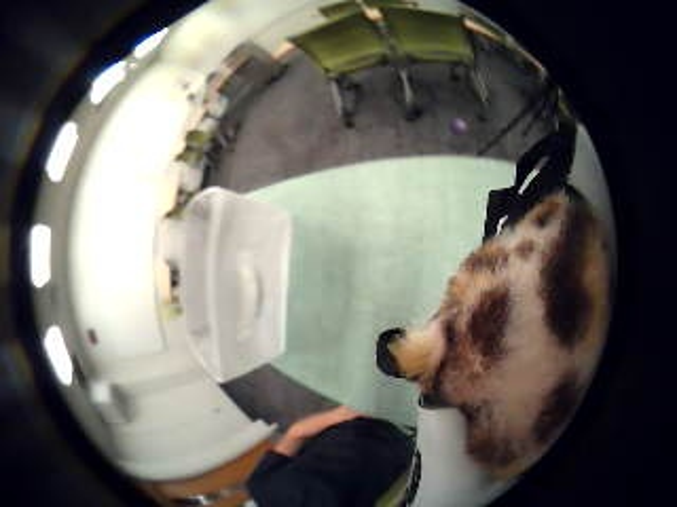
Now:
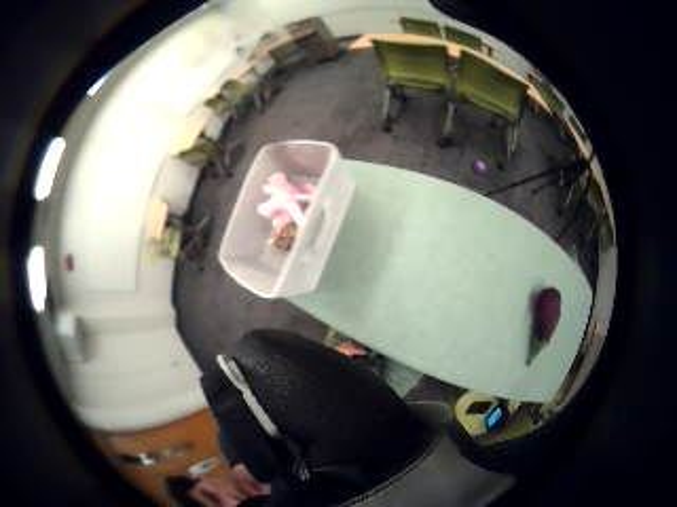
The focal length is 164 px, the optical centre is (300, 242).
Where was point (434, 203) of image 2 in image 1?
[404, 209]
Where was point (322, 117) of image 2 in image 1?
[284, 137]
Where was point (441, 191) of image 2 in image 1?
[409, 185]
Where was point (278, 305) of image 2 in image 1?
hidden
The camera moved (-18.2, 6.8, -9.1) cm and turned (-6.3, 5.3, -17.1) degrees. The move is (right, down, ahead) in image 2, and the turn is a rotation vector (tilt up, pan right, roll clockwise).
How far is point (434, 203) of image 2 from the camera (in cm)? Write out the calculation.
Match in image 1: (404, 209)
Lens distortion: too large to triangulate
Depth by eye ≈ 33.8 cm
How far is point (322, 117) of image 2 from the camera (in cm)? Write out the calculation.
Match in image 1: (284, 137)
Lens distortion: too large to triangulate
Depth by eye ≈ 153.6 cm
